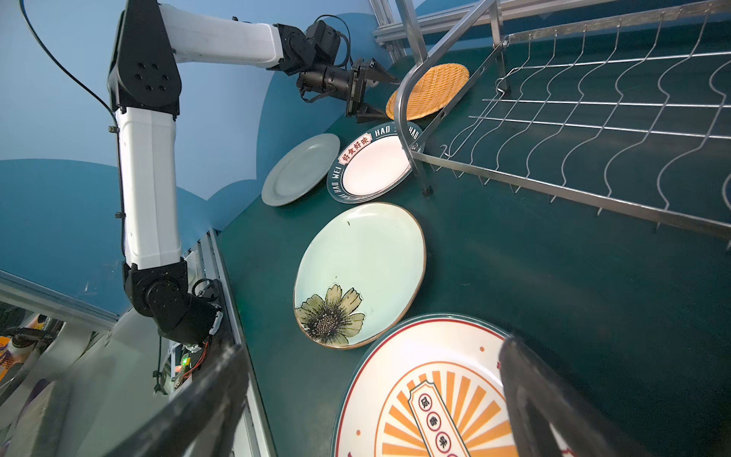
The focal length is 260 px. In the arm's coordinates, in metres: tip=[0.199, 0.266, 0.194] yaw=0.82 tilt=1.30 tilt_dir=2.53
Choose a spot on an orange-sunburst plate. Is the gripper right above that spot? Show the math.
Orange-sunburst plate: at (434, 395)
Spot straight below the gripper: (464, 436)
Gap right in the picture ≈ -0.019 m
Gap up in the picture ≈ 0.028 m
Picture right, in the arm's axes = (cos(yaw), sin(yaw)) = (cos(0.82), sin(0.82)) = (0.682, 0.731)
Picture up, in the arm's axes = (-sin(yaw), cos(yaw)) = (-0.731, 0.682)
Move = gap right × picture right + gap up × picture up = -0.019 × (0.682, 0.731) + 0.028 × (-0.731, 0.682) = (-0.033, 0.005) m
Target = tip + move = (0.199, 0.266) + (-0.033, 0.005) = (0.166, 0.271) m
Length of the move = √((-0.033)² + 0.005²) = 0.033 m
Lined up (within 0.02 m)? 0.033 ≥ 0.02, so no
